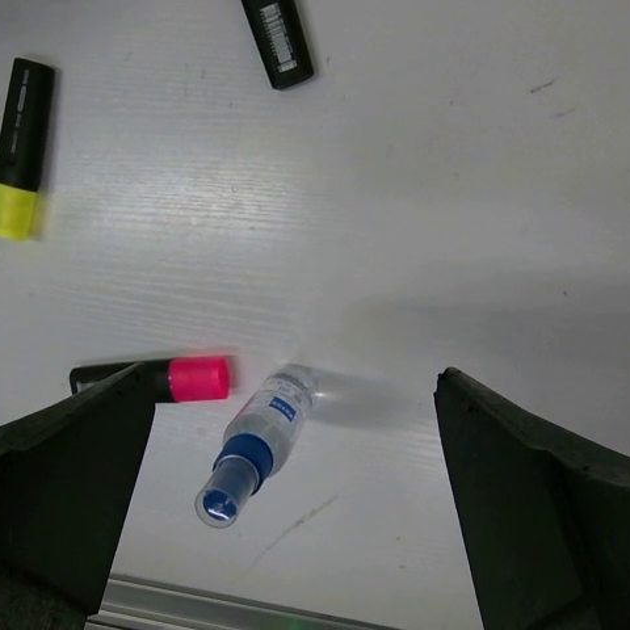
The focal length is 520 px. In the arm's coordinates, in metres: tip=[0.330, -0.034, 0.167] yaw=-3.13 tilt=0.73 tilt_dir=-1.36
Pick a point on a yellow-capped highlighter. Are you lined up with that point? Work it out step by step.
Yellow-capped highlighter: pixel (20, 150)
Where the gripper would land if lowered vertically: (353, 303)
Error right in the image ≈ -0.195 m
Error up in the image ≈ 0.089 m
Image right, in the arm's axes = (cos(yaw), sin(yaw)) = (cos(-3.13), sin(-3.13)) = (-1.000, -0.012)
Image up, in the arm's axes = (-sin(yaw), cos(yaw)) = (0.012, -1.000)
Move = error right * image right + error up * image up = -0.195 * (-1.000, -0.012) + 0.089 * (0.012, -1.000) = (0.196, -0.087) m
Target = tip + move = (0.330, -0.034) + (0.196, -0.087) = (0.526, -0.121) m
Length of the move = sqrt(0.196^2 + (-0.087)^2) = 0.214 m
Lined up (within 0.02 m)? 0.214 >= 0.02, so no
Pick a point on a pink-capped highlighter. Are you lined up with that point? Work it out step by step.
Pink-capped highlighter: pixel (164, 378)
Where the gripper would land if lowered vertically: (353, 303)
Error right in the image ≈ -0.112 m
Error up in the image ≈ -0.046 m
Image right, in the arm's axes = (cos(yaw), sin(yaw)) = (cos(-3.13), sin(-3.13)) = (-1.000, -0.012)
Image up, in the arm's axes = (-sin(yaw), cos(yaw)) = (0.012, -1.000)
Move = error right * image right + error up * image up = -0.112 * (-1.000, -0.012) + (-0.046) * (0.012, -1.000) = (0.111, 0.047) m
Target = tip + move = (0.330, -0.034) + (0.111, 0.047) = (0.441, 0.013) m
Length of the move = sqrt(0.111^2 + 0.047^2) = 0.121 m
Lined up (within 0.02 m)? 0.121 >= 0.02, so no
